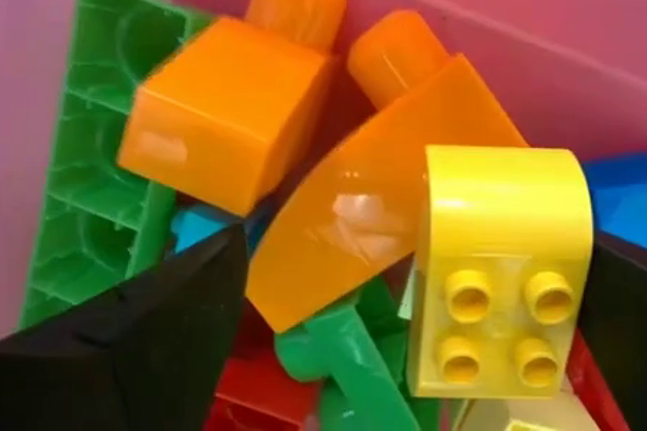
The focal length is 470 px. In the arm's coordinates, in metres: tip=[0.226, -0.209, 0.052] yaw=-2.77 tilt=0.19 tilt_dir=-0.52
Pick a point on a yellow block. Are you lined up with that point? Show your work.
Yellow block: at (501, 266)
Where the gripper would land: (412, 251)
Gap right in the picture ≈ 0.018 m
Gap up in the picture ≈ 0.004 m
Picture right, in the arm's axes = (cos(yaw), sin(yaw)) = (cos(-2.77), sin(-2.77)) = (-0.932, -0.363)
Picture up, in the arm's axes = (-sin(yaw), cos(yaw)) = (0.363, -0.932)
Move = gap right × picture right + gap up × picture up = 0.018 × (-0.932, -0.363) + 0.004 × (0.363, -0.932) = (-0.015, -0.010) m
Target = tip + move = (0.226, -0.209) + (-0.015, -0.010) = (0.211, -0.219) m
Distance to move = √((-0.015)² + (-0.010)²) = 0.018 m
Lined up (within 0.02 m)? 0.018 < 0.02, so yes
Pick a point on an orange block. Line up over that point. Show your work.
Orange block: at (235, 101)
Where the gripper would land: (412, 251)
Gap right in the picture ≈ -0.040 m
Gap up in the picture ≈ 0.035 m
Picture right, in the arm's axes = (cos(yaw), sin(yaw)) = (cos(-2.77), sin(-2.77)) = (-0.932, -0.363)
Picture up, in the arm's axes = (-sin(yaw), cos(yaw)) = (0.363, -0.932)
Move = gap right × picture right + gap up × picture up = -0.040 × (-0.932, -0.363) + 0.035 × (0.363, -0.932) = (0.050, -0.018) m
Target = tip + move = (0.226, -0.209) + (0.050, -0.018) = (0.276, -0.227) m
Distance to move = √(0.050² + (-0.018)²) = 0.053 m
Already lined up (within 0.02 m)? 0.053 ≥ 0.02, so no
